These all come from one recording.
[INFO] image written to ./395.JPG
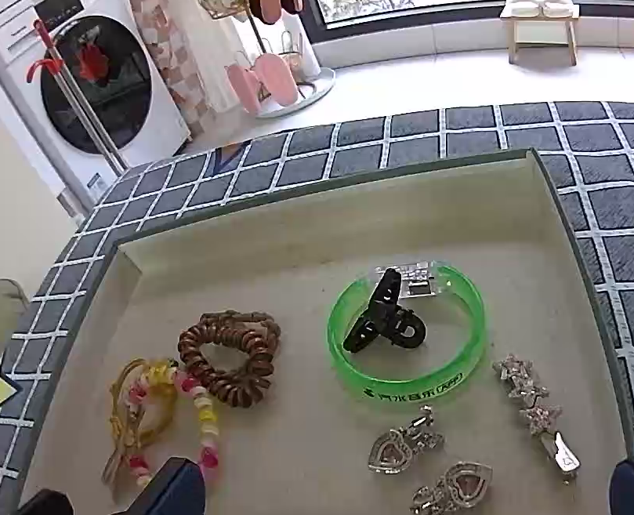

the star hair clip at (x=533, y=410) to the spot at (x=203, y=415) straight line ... 14.7 cm.
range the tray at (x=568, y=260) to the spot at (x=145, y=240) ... 27.1 cm.
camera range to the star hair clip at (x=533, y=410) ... 16.9 cm.
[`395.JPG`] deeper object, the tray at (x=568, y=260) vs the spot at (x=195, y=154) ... The spot at (x=195, y=154).
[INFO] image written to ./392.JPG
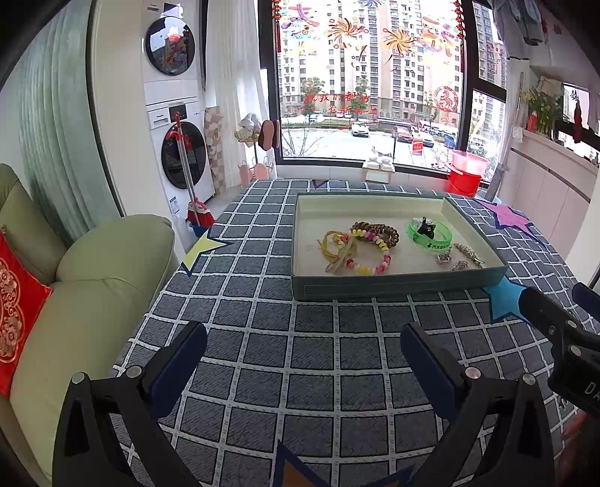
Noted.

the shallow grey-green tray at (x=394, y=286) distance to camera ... 23.1 cm.
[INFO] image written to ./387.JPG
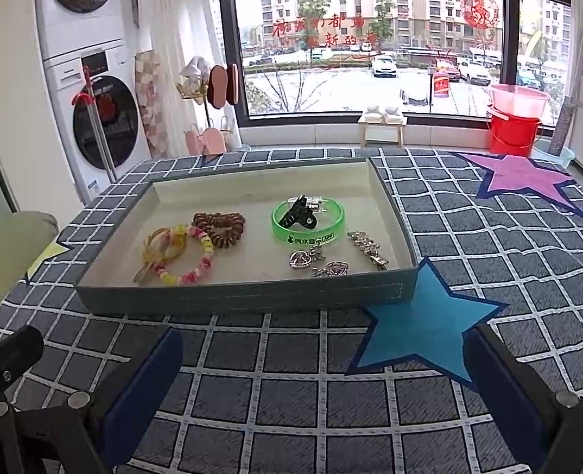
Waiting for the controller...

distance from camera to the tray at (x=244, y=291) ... 23.9 cm.
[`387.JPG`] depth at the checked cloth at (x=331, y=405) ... 18.5 cm.
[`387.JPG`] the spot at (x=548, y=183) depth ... 37.2 cm.
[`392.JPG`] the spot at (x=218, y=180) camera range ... 182.8 cm.
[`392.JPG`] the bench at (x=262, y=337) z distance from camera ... 21.0 cm.
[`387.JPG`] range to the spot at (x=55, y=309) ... 27.6 cm.
